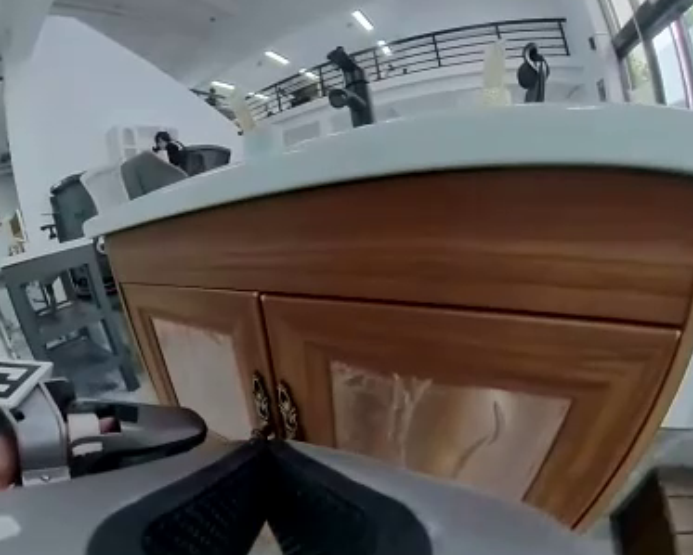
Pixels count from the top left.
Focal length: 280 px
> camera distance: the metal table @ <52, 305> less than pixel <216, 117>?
Yes.
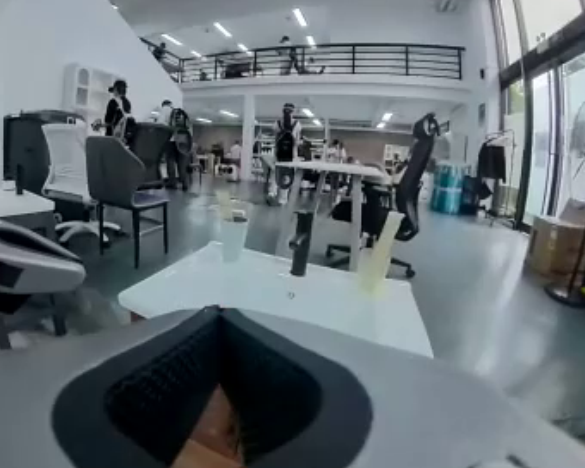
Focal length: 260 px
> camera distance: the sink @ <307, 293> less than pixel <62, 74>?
Yes.
